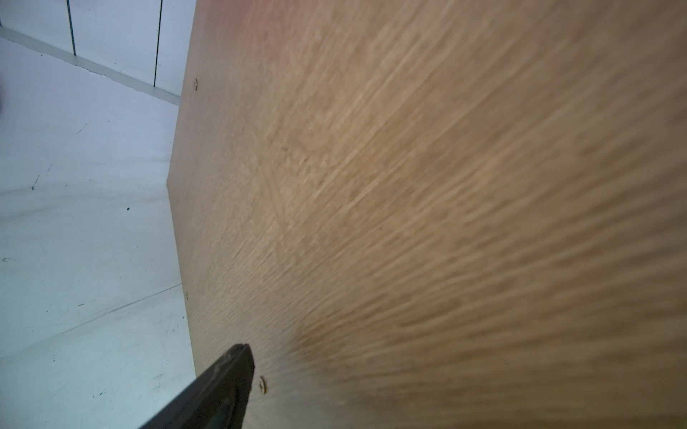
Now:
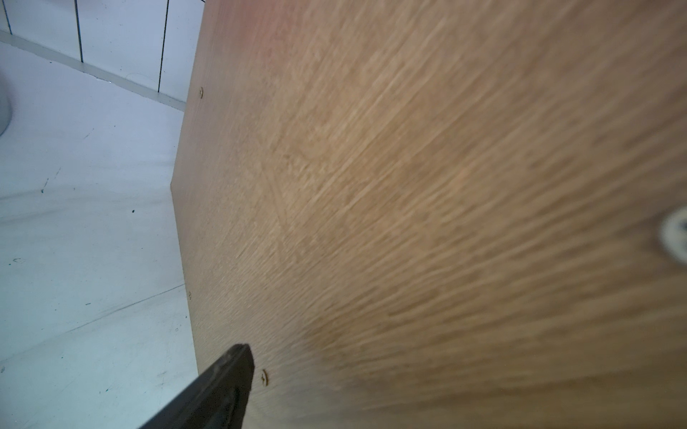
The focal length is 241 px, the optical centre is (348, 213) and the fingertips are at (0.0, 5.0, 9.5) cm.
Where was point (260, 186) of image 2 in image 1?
[256, 181]
